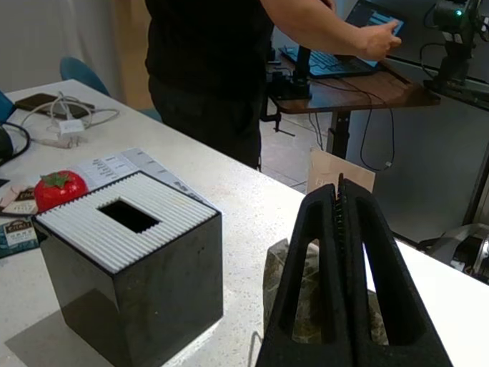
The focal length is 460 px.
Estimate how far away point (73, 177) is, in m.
0.71
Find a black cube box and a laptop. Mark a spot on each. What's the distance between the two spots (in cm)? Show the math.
Black cube box: pixel (131, 240), depth ≈ 44.3 cm
Laptop: pixel (369, 14), depth ≈ 159.8 cm
Difference in the image plane ≈ 82.9 cm
Depth difference = 159.8 − 44.3 = 115.5 cm
Distance = √(difference in the image plane² + depth difference²) = √(82.9² + 115.5²) = 142.2 cm
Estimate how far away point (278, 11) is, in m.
0.91
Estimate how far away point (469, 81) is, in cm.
151.8
